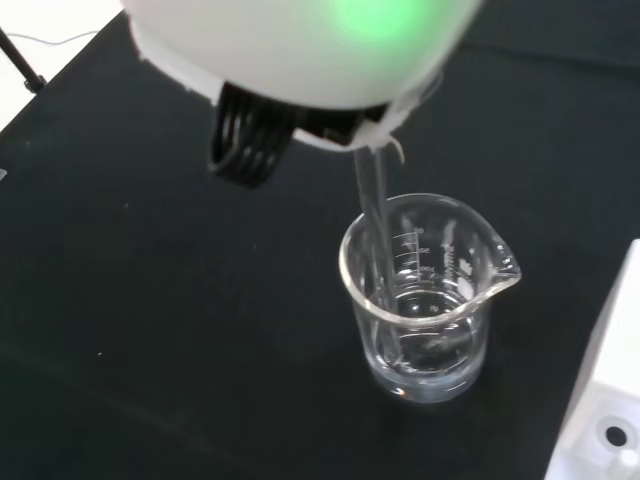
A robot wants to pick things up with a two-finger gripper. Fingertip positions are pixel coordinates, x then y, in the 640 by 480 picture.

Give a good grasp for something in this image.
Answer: [[338, 246], [527, 261]]

